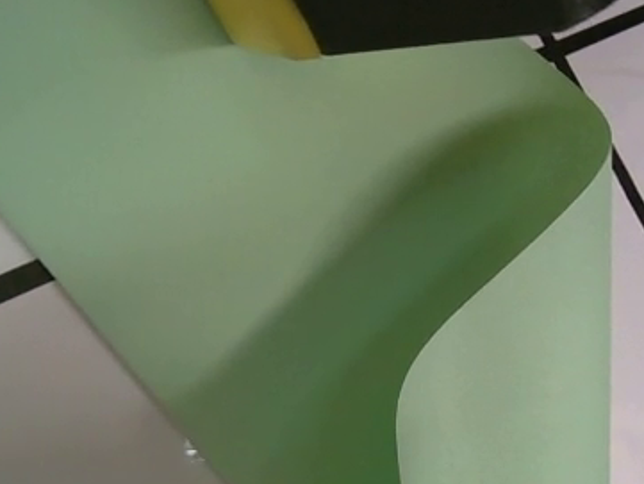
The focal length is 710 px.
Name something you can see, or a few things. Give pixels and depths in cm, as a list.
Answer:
- green paper (275, 229): 12.2 cm

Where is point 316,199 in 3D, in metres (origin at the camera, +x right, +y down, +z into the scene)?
(-0.001, -0.007, 0.125)

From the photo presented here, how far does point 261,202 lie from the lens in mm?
122

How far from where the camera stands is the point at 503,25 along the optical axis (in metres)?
0.081

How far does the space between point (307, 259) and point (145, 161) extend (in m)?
0.031

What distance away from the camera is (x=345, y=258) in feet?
0.405

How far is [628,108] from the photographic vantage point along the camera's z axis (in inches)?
6.17

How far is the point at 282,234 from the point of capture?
4.80 inches

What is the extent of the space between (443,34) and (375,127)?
0.046 meters

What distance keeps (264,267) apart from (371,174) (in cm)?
2.6

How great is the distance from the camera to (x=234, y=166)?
12.3cm

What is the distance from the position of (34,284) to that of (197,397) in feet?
0.096

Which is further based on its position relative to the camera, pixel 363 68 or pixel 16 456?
pixel 363 68

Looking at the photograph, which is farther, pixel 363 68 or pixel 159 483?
pixel 363 68

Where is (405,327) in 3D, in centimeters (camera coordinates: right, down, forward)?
(1.5, 1.5, 12.1)

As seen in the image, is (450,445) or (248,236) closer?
(450,445)

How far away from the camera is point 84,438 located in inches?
4.17

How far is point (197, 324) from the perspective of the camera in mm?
114
